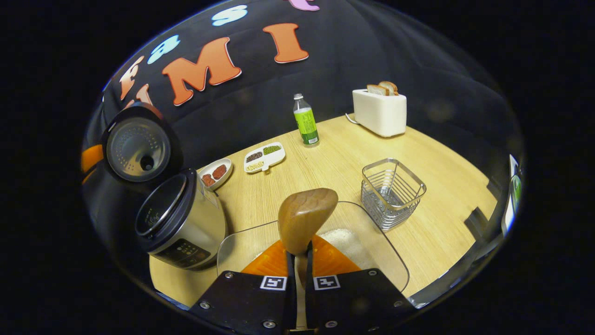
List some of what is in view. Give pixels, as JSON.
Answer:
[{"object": "wooden spoon", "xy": [307, 218]}]

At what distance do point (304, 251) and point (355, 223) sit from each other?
0.569 ft

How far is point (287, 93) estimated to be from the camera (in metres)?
0.600

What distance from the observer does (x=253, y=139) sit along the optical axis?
27.78 inches

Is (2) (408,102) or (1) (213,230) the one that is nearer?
(1) (213,230)

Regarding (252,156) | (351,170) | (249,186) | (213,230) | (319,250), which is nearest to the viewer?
(319,250)

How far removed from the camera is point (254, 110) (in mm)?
617

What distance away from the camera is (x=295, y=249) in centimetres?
9.7

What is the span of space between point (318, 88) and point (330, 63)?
17.2 cm

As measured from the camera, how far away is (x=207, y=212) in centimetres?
23.1

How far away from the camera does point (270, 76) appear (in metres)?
0.527

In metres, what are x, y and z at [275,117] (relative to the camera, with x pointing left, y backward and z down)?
(0.108, -0.666, -0.289)

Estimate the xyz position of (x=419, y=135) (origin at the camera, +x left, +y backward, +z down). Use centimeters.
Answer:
(-44.8, -40.0, -14.9)

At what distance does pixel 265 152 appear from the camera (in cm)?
55.3

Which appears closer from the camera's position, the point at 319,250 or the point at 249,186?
the point at 319,250

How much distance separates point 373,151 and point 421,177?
17.8cm

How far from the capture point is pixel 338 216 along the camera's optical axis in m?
0.267

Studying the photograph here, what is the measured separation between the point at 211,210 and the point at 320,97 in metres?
0.697
